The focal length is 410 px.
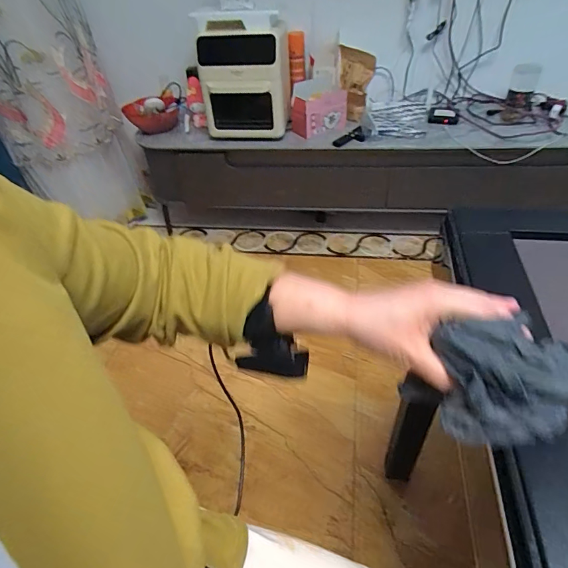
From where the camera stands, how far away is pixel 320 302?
0.356 meters

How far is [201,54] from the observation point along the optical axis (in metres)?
1.383

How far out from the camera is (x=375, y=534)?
3.084 ft

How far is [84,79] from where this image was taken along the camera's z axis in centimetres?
149.5

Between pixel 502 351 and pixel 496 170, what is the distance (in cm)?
134.7

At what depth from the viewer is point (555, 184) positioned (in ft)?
4.519

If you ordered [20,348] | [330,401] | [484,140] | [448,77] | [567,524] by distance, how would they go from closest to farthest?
[20,348], [567,524], [330,401], [484,140], [448,77]

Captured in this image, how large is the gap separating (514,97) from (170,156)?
1408 mm

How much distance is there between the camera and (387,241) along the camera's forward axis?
1.709 meters

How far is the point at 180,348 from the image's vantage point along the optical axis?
133.8 centimetres

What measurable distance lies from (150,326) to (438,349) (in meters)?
0.255

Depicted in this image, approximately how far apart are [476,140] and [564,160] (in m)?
0.286

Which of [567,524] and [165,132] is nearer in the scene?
[567,524]

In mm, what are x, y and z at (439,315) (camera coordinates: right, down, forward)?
(126, 25, 327)

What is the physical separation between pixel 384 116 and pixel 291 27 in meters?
0.537

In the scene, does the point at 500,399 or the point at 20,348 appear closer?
the point at 20,348

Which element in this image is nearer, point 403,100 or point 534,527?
point 534,527

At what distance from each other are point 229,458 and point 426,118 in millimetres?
1354

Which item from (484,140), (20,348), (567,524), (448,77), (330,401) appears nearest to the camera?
(20,348)

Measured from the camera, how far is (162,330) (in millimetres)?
387

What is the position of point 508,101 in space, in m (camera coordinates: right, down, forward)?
(0.906, -0.735, 1.634)

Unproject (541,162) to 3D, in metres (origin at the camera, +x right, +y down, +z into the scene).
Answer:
(0.876, -0.413, 1.380)

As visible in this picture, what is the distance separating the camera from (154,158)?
1719 millimetres
